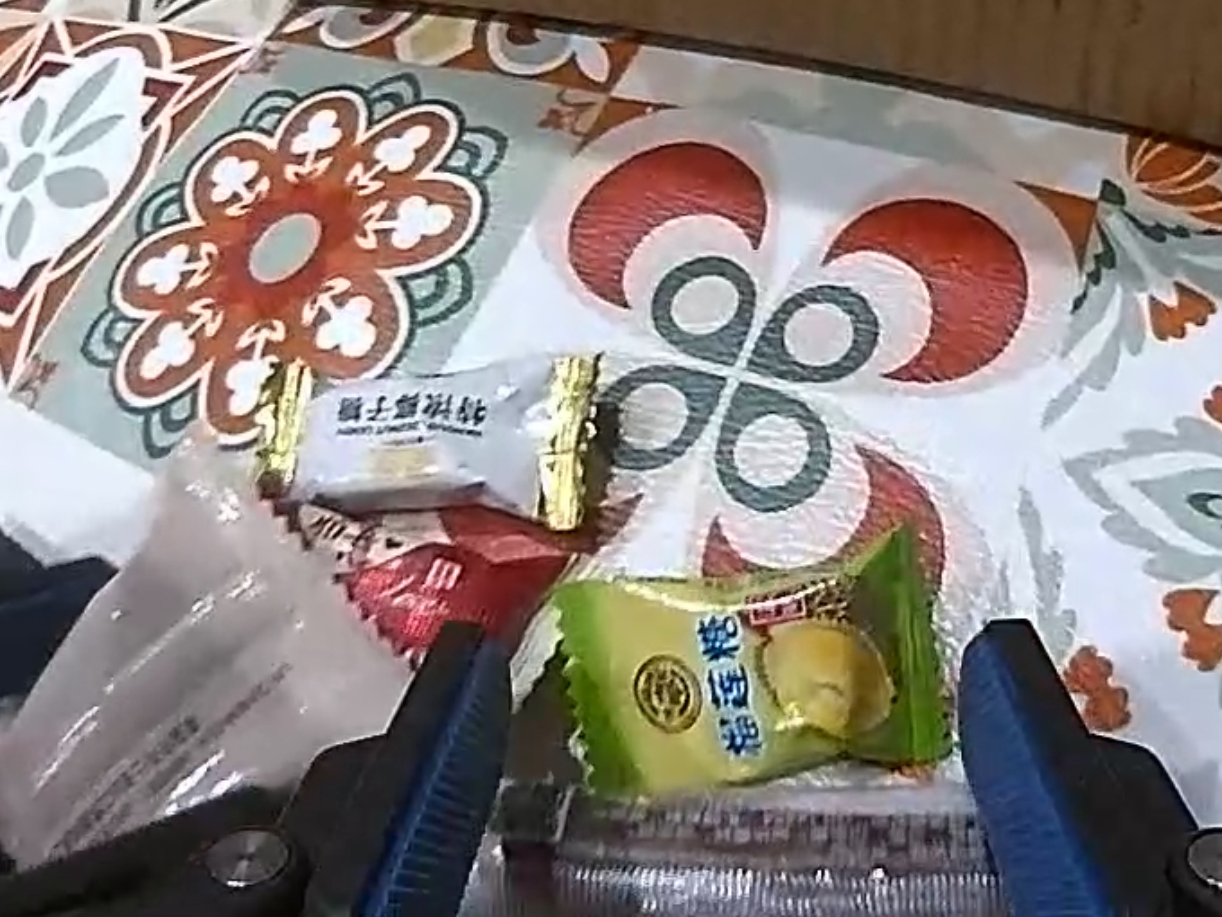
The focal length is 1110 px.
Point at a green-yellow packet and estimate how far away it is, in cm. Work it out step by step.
Position in the image: (771, 671)
Opposite edges: (571, 697), (935, 640)
Size in pixels = sqrt((935 - 571)^2 + (697 - 640)^2) = 368 px
Physical size: about 4.6 cm
Depth = focal length * physical size / size in pixels = 1110 * 4.6 / 368 = 13.9 cm
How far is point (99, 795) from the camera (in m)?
0.115
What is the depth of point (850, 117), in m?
0.195
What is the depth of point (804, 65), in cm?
20.4
